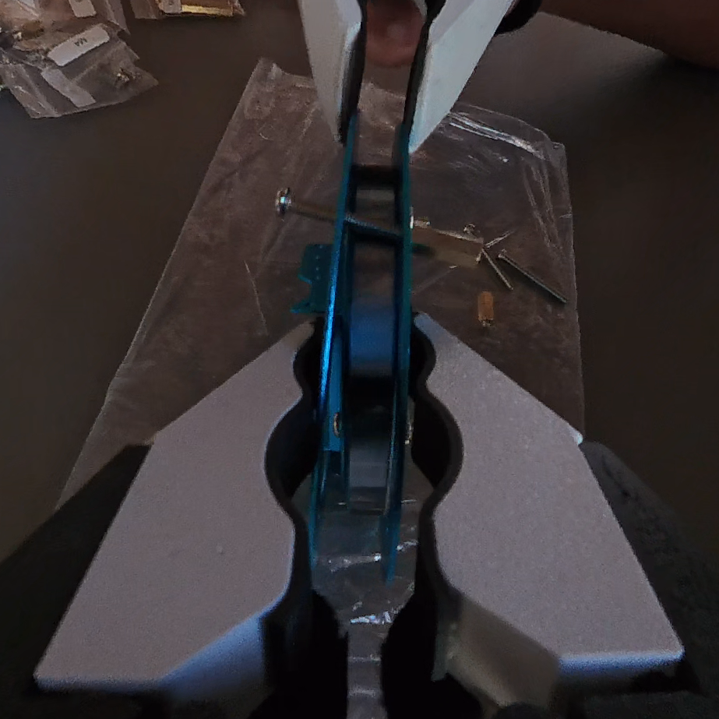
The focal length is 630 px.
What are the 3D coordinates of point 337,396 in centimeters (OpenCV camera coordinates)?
(-0.4, 0.8, 13.0)

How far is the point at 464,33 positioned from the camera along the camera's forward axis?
6.51 inches

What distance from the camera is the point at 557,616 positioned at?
0.068 m

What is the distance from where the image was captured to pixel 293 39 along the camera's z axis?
1.193 ft

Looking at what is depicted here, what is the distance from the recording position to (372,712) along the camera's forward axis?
177 millimetres

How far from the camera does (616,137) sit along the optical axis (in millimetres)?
355

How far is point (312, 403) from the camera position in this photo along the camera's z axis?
125 millimetres

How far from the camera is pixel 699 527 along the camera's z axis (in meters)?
0.224

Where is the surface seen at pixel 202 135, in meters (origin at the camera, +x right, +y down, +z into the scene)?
(-0.074, -0.107, 0.308)

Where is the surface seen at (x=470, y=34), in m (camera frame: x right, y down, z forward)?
(0.030, -0.084, 0.167)

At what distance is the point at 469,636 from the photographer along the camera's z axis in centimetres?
6.8

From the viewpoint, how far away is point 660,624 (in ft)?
0.220
